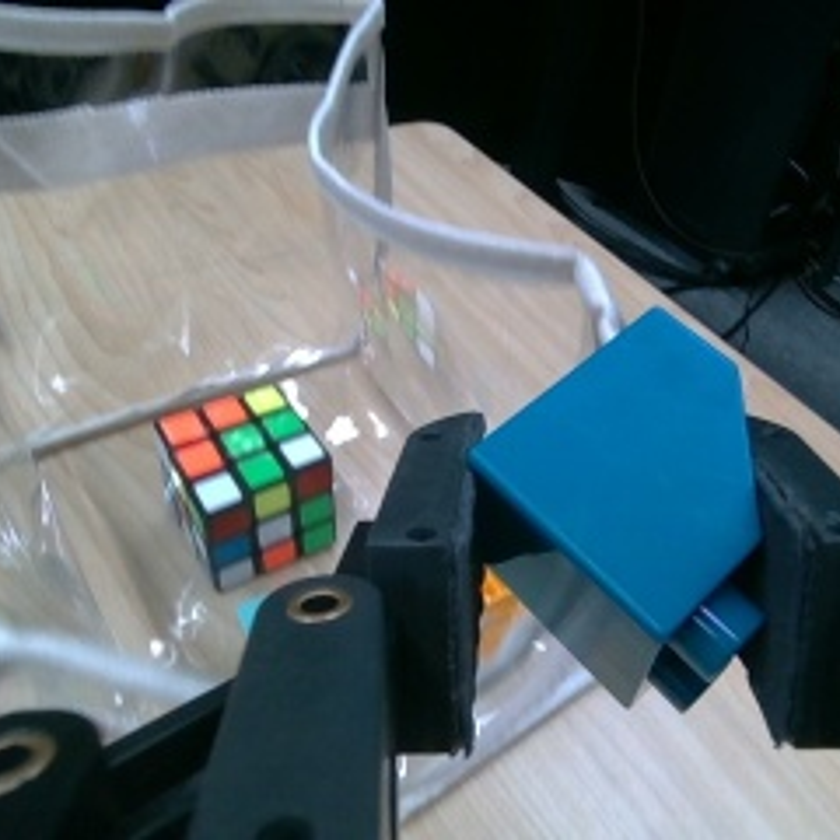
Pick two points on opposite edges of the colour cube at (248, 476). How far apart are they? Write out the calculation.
Real size ≈ 7.7 cm
Opposite edges: (216, 399), (285, 564)
Apparent size = sqrt((285 - 216)^2 + (564 - 399)^2) = 179 px
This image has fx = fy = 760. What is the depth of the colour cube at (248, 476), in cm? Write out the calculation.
Depth = focal length * real size / apparent size = 760 * 7.7 / 179 = 32.7 cm
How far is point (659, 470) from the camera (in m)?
0.09
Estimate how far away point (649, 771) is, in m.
0.30
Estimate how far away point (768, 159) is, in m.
1.62
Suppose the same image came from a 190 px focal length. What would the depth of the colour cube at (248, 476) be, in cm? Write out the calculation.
Depth = focal length * real size / apparent size = 190 * 7.7 / 179 = 8.2 cm
